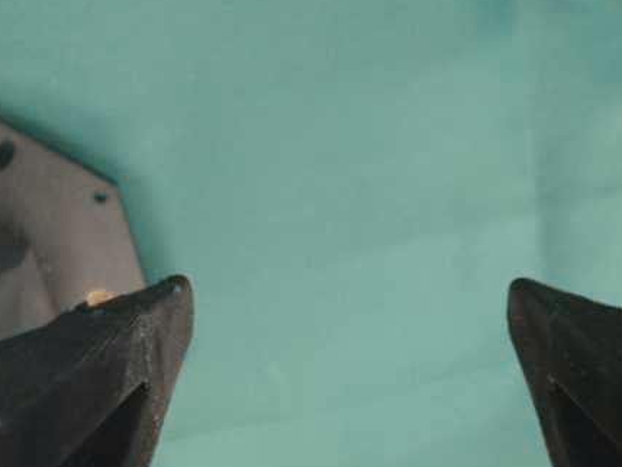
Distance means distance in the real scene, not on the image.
direct distance point 190,255–point 583,212	18 cm
point 583,212 distance to camera	43 cm
d(point 428,215, point 197,250)	11 cm
estimated depth of point 174,144	39 cm
sensor-to-point 529,244 distance	43 cm
